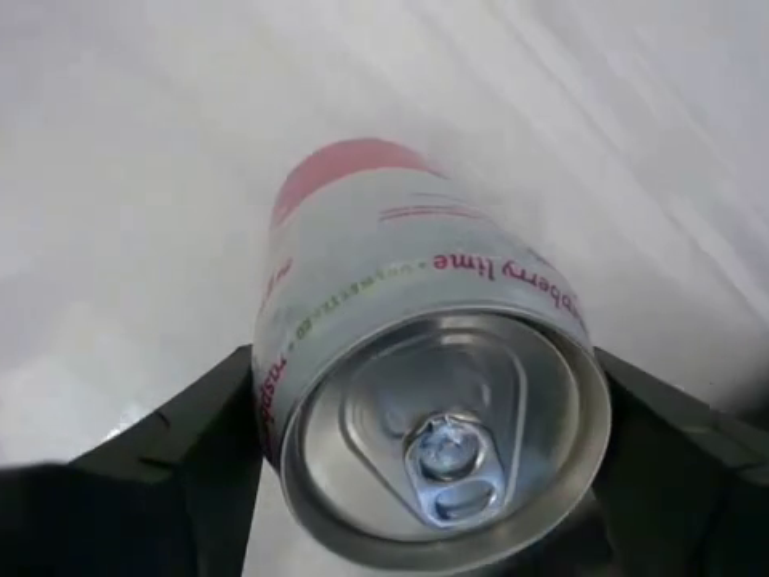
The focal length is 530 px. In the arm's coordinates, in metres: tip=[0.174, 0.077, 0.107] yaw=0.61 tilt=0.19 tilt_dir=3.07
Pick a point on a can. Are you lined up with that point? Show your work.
Can: at (431, 390)
Spot straight below the gripper: (425, 376)
Error right in the image ~ 0.003 m
Error up in the image ~ 0.008 m (measured in the arm's xy plane; from this camera angle, the point appears below the landing spot)
Image right, in the arm's axes = (cos(yaw), sin(yaw)) = (cos(0.61), sin(0.61)) = (0.820, 0.573)
Image up, in the arm's axes = (-sin(yaw), cos(yaw)) = (-0.573, 0.820)
Move = error right * image right + error up * image up = 0.003 * (0.820, 0.573) + 0.008 * (-0.573, 0.820) = (-0.002, 0.008) m
New position = tip + move = (0.174, 0.077) + (-0.002, 0.008) = (0.172, 0.085) m
Length of the move = sqrt((-0.002)**2 + 0.008**2) = 0.008 m
Lined up (within 0.02 m)? 0.008 < 0.02, so yes
